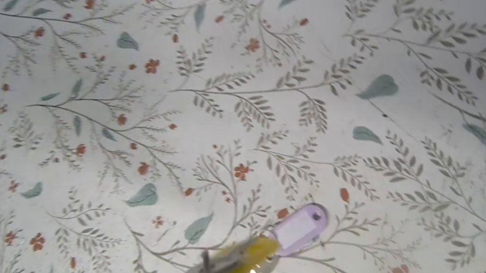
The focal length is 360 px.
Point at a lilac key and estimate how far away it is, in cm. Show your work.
Pixel: (306, 223)
Edge pixels: (279, 242), (326, 211)
Apparent span = √((326 − 279)² + (242 − 211)²) = 56 px
Real span ≈ 4.4 cm
Depth = focal length × real span / apparent span = 360 × 4.4 / 56 = 28.3 cm
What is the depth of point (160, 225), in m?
0.322
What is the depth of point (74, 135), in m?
0.381
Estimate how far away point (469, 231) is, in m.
0.249
